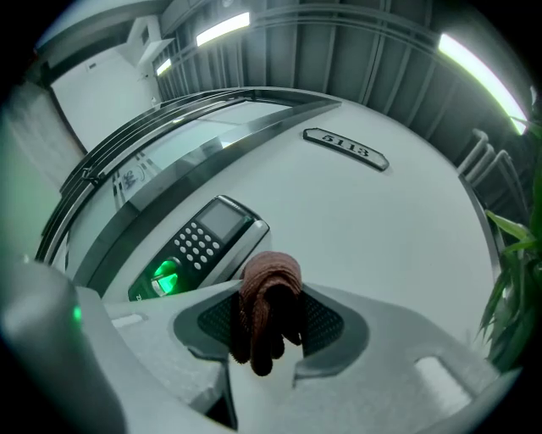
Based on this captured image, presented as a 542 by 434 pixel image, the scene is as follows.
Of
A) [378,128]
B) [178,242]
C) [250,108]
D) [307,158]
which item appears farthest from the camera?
[250,108]

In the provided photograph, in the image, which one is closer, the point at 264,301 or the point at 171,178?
the point at 264,301

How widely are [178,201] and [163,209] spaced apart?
0.030 metres

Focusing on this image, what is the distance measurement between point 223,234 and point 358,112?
1199 millimetres

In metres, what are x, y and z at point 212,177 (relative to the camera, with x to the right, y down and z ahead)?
(-0.120, -0.079, 0.238)

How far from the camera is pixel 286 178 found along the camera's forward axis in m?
0.233

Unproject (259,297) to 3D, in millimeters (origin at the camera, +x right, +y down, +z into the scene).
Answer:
(-8, 53, 76)

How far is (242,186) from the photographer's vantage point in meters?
0.221

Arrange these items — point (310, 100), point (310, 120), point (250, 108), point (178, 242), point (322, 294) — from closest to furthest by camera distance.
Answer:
point (322, 294) < point (178, 242) < point (310, 120) < point (250, 108) < point (310, 100)

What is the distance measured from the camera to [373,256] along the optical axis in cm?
14.9

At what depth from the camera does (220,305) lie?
6.6 cm

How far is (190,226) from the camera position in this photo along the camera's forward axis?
137 mm

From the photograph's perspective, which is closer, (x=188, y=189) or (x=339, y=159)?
(x=188, y=189)

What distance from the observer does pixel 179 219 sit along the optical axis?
0.185m

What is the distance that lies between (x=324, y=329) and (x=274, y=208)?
16.1 centimetres

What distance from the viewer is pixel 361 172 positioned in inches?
9.90

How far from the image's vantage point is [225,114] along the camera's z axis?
677 mm

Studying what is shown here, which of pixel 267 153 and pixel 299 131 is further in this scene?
pixel 299 131

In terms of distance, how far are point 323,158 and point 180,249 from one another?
32.1 cm

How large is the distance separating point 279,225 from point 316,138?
298mm

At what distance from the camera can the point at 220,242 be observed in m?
0.128

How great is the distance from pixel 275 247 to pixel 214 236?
0.246ft

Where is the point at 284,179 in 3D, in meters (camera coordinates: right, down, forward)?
(0.023, -0.070, 0.231)
